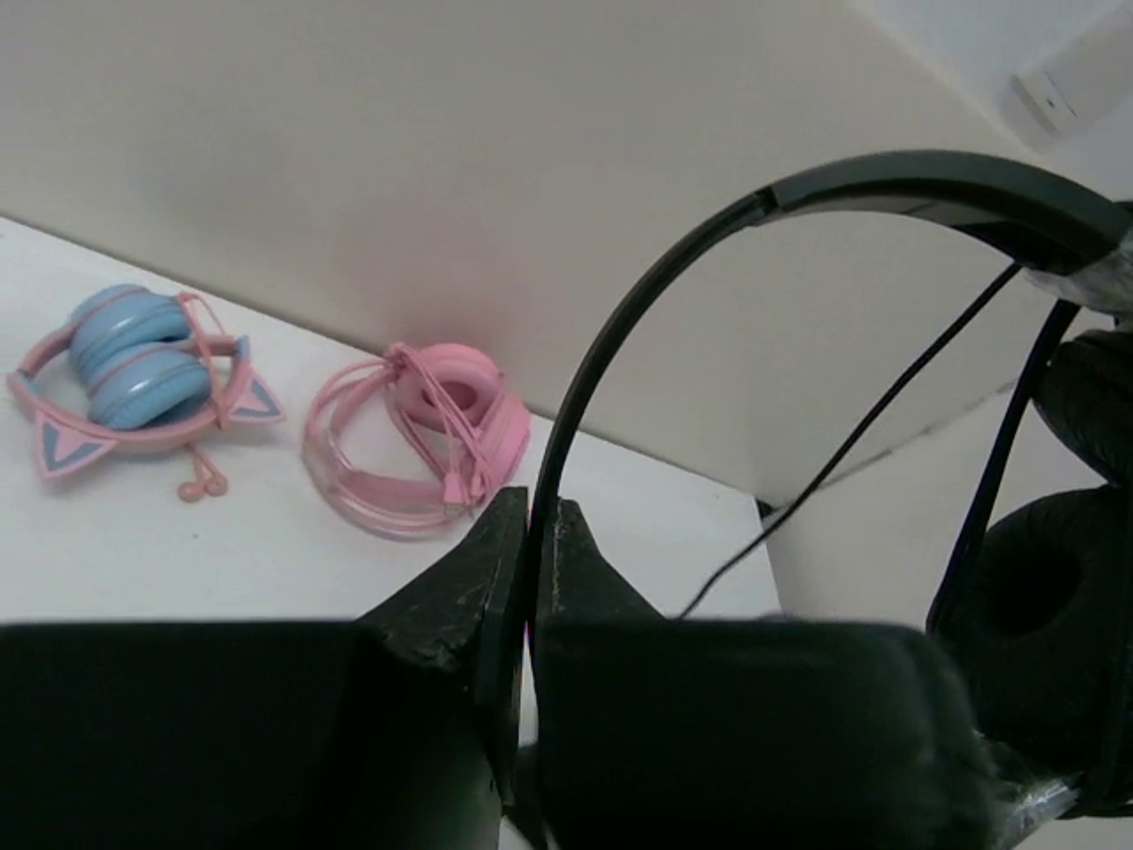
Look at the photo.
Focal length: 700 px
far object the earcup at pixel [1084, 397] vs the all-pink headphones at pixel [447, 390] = all-pink headphones
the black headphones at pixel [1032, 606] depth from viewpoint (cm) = 15.3
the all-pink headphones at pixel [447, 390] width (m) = 0.199
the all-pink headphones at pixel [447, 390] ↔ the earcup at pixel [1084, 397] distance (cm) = 58.2
